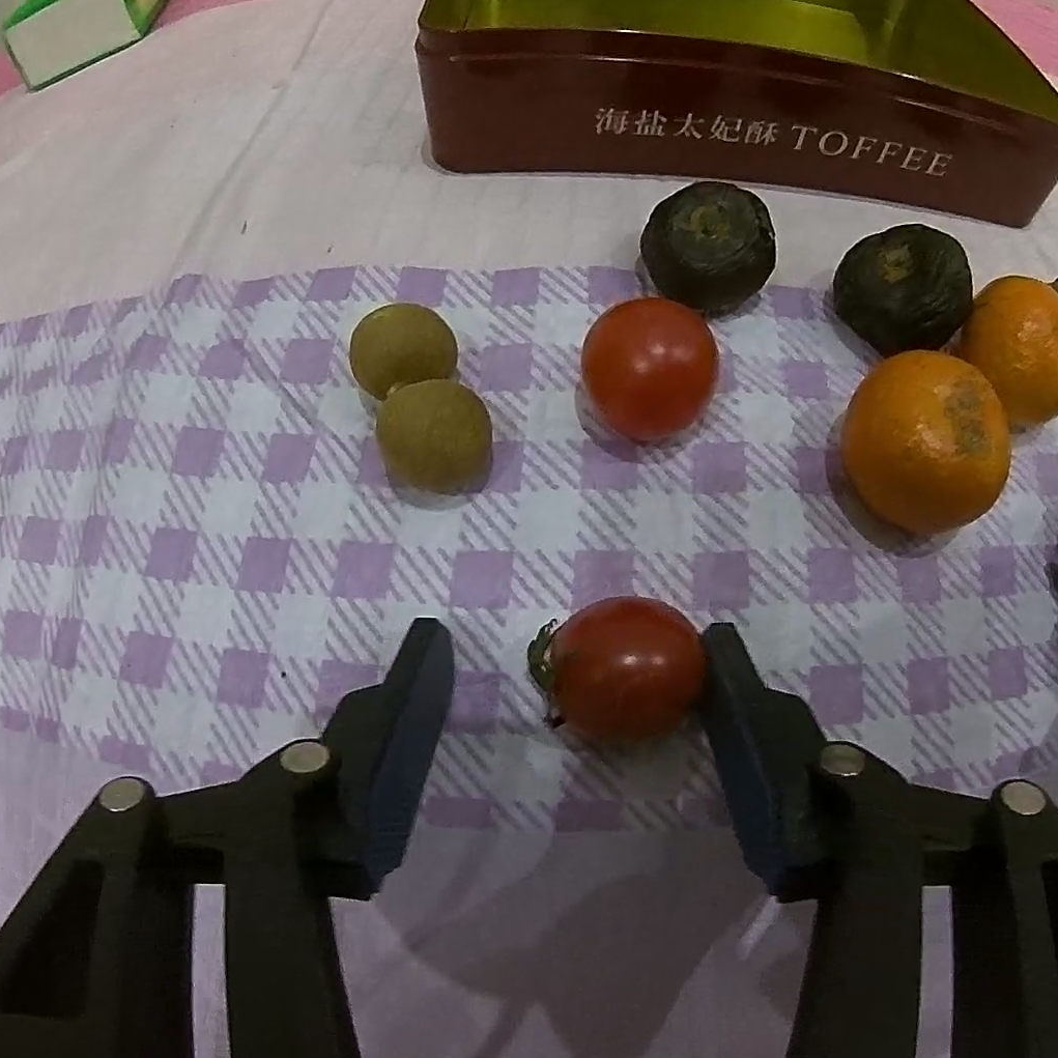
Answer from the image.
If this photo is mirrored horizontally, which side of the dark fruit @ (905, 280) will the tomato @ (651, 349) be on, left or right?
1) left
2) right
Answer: 2
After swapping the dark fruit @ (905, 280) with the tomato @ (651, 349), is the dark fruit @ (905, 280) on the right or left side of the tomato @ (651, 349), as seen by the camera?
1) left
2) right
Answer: 1
